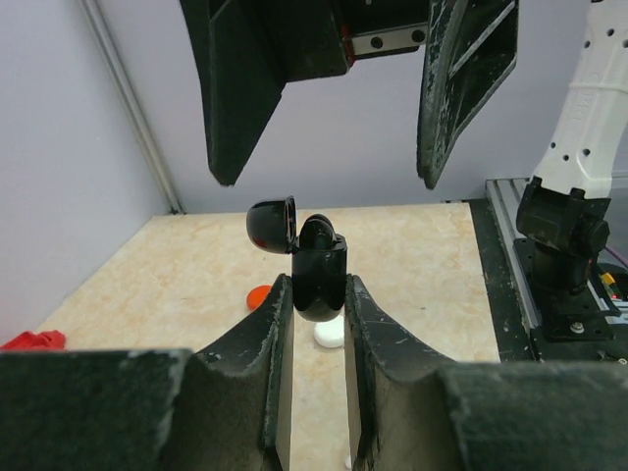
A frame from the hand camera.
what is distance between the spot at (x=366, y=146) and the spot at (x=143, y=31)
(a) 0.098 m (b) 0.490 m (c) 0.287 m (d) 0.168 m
(b)
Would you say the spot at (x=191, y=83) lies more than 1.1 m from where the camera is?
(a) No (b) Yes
(a)
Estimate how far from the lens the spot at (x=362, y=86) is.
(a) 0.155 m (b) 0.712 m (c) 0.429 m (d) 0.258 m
(b)
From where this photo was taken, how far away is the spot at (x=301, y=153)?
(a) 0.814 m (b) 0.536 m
(a)
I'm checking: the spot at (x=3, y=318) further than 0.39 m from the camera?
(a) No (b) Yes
(b)
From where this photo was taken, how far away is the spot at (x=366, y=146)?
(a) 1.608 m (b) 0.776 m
(b)
